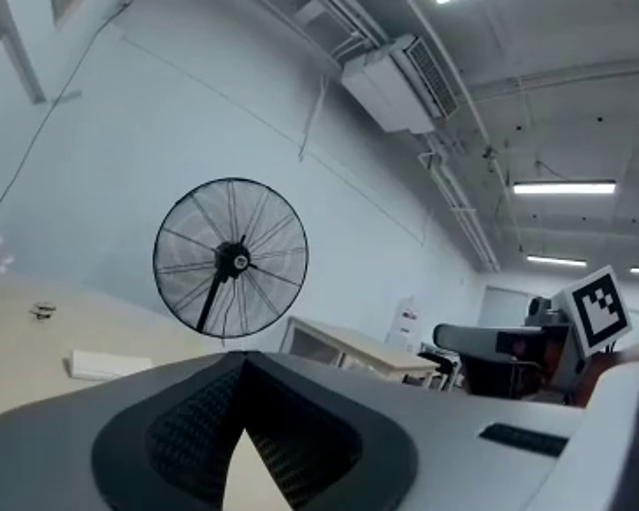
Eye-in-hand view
### The case seen at (111, 366) is less than 2 feet from camera, true?
[1] No [2] Yes
2

### Estimate the camera's range to the surface at (74, 334).
[1] 5.8 feet [2] 1.4 feet [3] 2.9 feet
2

### What's the extra depth of the surface at (450, 225) beyond the surface at (264, 120)?
[1] 8.7 feet [2] 3.1 feet [3] 1.8 feet [4] 5.2 feet
1

### Can you tell if the surface at (325, 100) is more than 5 feet away from the camera?
[1] No [2] Yes
2

